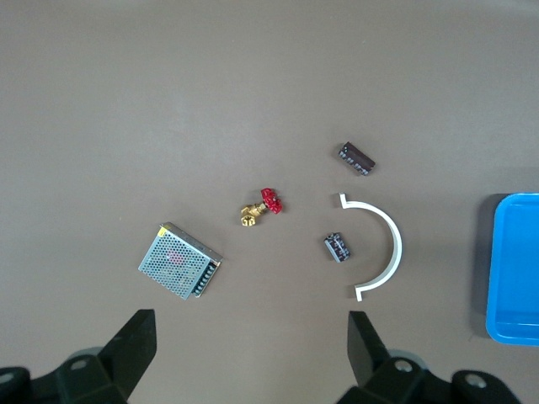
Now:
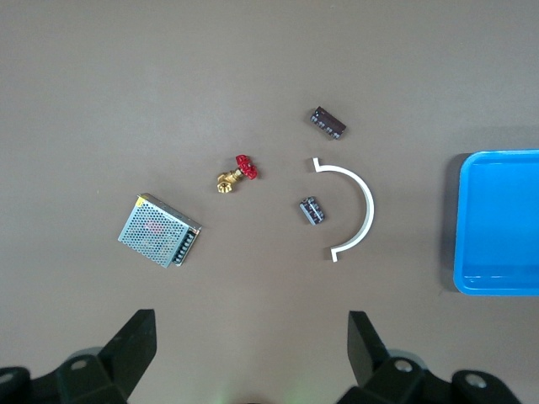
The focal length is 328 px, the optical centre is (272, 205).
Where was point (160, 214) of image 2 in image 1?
[182, 245]
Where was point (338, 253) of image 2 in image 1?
[362, 292]
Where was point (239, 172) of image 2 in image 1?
[264, 205]
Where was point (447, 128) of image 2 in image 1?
[481, 167]
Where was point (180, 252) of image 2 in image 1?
[200, 284]
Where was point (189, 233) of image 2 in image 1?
[210, 265]
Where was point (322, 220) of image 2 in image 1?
[348, 258]
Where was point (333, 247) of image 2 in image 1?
[357, 285]
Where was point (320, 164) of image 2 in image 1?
[347, 200]
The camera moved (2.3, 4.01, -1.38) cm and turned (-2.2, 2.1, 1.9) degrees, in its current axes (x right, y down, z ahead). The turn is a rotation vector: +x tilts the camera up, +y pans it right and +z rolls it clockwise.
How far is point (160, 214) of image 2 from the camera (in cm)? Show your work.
Match in image 1: (182, 245)
Lens distortion: small
With the camera's turn undone = (182, 245) rotated by (2.2, -2.1, -1.9) degrees = (171, 236)
Shift in y = 236 - 214 = 22 px
Pixels from centre = 236 - 205 = 31 px
Depth = (focal length · move down - pixels from centre · move ahead) / shift = (328 · 4.01 - 31 · (-1.38)) / 22 = (1315.28 - (-42.78)) / 22 = 1358.06 / 22 = 61.7 cm
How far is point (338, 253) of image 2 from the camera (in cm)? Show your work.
Match in image 1: (362, 292)
Lens distortion: small
With the camera's turn undone = (362, 292) rotated by (2.2, -2.1, -1.9) degrees = (351, 275)
Shift in y = 275 - 253 = 22 px
Pixels from centre = 275 - 205 = 70 px
Depth = (focal length · move down - pixels from centre · move ahead) / shift = (328 · 4.01 - 70 · (-1.38)) / 22 = (1315.28 - (-96.6)) / 22 = 1411.88 / 22 = 64.2 cm
